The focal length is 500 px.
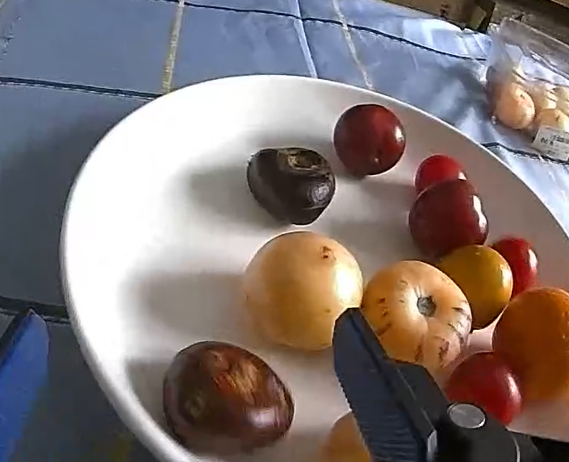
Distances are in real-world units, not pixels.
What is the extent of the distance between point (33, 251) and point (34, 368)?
4.36 inches

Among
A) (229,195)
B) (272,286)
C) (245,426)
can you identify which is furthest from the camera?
(229,195)

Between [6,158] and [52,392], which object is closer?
[52,392]

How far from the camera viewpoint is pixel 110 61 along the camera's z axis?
31.2 centimetres

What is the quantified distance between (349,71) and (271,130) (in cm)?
15.0

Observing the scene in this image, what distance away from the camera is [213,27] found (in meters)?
0.39

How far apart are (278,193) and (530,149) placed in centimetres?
27.6

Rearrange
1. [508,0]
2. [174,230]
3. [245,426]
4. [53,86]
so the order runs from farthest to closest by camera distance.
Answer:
[508,0]
[53,86]
[174,230]
[245,426]

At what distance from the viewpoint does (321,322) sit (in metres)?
0.17

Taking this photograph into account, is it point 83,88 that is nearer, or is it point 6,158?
point 6,158

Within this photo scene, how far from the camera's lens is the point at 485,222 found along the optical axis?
0.23 meters

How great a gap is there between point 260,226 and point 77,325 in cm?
11.2

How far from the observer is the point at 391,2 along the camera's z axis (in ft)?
3.95

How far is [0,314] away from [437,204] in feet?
0.65

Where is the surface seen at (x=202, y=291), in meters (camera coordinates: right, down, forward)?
(-0.033, 0.025, 0.200)

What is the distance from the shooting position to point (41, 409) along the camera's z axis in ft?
0.50

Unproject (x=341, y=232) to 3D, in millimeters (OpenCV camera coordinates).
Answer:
(29, 1, 248)

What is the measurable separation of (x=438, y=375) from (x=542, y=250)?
0.398 ft

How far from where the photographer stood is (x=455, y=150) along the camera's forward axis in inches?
11.44

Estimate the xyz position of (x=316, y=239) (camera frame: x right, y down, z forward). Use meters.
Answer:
(0.012, 0.003, 0.184)

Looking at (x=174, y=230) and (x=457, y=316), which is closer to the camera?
(x=457, y=316)

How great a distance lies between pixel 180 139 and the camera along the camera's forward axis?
0.778ft

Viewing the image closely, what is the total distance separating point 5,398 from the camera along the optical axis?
81 mm
